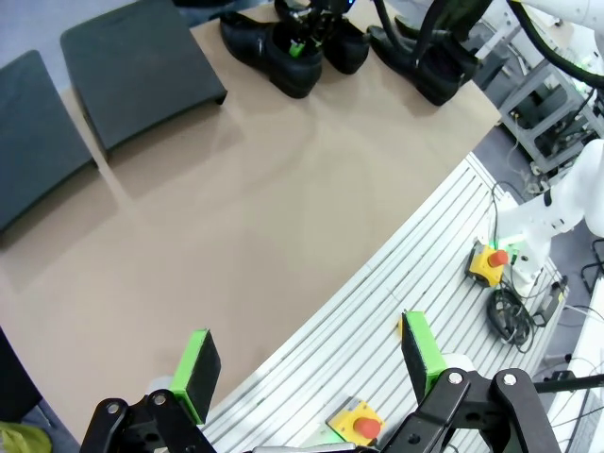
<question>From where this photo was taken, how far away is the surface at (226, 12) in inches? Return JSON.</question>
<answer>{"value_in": 24.2}</answer>
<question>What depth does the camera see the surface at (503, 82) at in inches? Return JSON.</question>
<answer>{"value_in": 98.4}</answer>
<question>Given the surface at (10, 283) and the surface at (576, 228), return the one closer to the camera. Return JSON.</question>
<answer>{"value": "surface at (10, 283)"}</answer>
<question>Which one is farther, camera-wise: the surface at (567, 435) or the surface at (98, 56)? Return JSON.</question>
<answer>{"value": "surface at (567, 435)"}</answer>
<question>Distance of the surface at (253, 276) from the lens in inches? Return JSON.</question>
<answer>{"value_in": 19.6}</answer>
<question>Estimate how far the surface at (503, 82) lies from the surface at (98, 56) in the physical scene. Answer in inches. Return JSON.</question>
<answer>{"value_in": 123.3}</answer>
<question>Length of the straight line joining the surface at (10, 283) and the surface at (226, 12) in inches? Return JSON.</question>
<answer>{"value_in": 25.8}</answer>
